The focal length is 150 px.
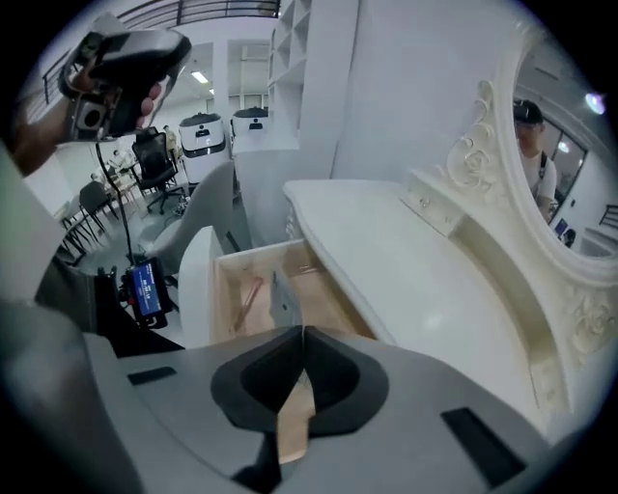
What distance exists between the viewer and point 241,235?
127.9 centimetres

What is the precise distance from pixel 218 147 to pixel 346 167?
1.660m

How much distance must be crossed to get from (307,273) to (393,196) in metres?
0.341

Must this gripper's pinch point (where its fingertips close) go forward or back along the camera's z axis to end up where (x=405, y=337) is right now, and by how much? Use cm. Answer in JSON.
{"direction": "forward", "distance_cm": 2.2}

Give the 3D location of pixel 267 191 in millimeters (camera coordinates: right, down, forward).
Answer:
(-245, -390, 864)

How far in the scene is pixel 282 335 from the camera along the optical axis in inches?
3.44

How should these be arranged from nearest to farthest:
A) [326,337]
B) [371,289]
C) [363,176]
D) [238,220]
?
[326,337] → [371,289] → [363,176] → [238,220]

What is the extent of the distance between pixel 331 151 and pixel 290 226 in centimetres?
69.6

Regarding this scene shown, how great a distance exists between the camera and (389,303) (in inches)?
6.08

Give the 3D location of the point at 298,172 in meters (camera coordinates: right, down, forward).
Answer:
(-0.049, -0.507, 0.843)

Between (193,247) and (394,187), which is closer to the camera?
(193,247)

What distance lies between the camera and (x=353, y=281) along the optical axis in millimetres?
171

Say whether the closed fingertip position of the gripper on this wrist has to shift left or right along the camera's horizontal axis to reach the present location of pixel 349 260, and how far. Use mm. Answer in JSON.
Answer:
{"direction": "right", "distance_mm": 64}

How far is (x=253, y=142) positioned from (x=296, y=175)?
0.432 m

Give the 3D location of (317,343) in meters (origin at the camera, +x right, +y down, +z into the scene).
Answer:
(0.007, 0.058, 0.084)

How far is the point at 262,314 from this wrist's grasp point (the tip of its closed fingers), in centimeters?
18.7

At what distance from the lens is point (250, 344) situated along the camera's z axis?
2.83 inches

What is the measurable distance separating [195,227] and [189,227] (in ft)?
0.058

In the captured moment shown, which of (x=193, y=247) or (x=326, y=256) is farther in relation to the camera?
(x=193, y=247)

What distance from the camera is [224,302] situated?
22.0 cm

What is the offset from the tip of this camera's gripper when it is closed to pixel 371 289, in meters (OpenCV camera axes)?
(0.085, -0.008, 0.059)

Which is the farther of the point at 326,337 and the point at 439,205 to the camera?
the point at 439,205

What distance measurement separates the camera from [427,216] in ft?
0.965

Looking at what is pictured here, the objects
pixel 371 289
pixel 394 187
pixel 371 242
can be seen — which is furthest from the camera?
pixel 394 187

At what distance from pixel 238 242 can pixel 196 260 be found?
3.623ft

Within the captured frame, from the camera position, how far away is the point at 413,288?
168mm

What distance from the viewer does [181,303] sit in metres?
0.156
